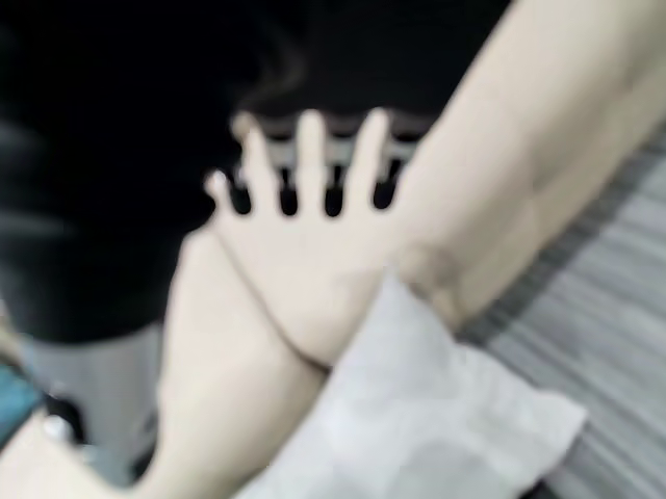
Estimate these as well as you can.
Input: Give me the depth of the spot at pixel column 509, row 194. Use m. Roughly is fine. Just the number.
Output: 0.46
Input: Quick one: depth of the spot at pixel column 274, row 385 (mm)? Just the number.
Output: 400
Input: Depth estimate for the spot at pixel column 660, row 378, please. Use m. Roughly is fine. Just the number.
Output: 0.48
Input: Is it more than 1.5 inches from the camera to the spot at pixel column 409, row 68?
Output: Yep.
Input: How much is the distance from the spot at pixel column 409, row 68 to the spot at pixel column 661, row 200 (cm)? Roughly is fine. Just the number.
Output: 79
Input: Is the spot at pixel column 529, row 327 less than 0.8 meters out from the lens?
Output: Yep.
